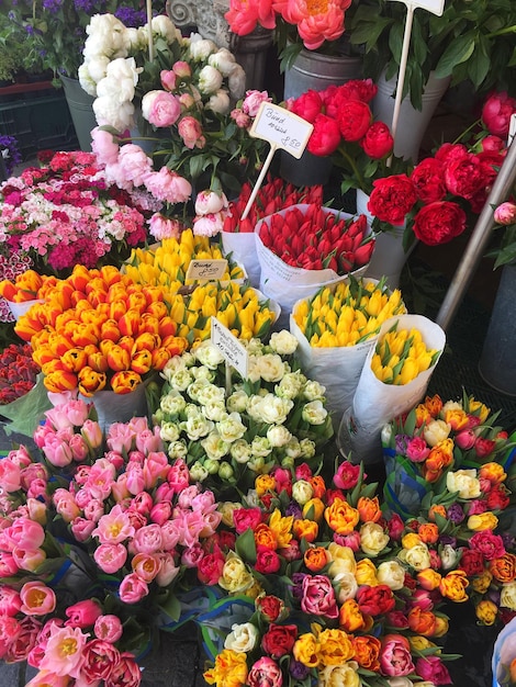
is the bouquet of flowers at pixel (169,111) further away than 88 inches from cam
no
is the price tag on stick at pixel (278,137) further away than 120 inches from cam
no
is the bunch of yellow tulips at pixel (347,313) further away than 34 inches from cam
yes
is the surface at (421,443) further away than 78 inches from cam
no
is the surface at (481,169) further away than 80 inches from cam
no
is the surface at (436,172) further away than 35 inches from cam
yes
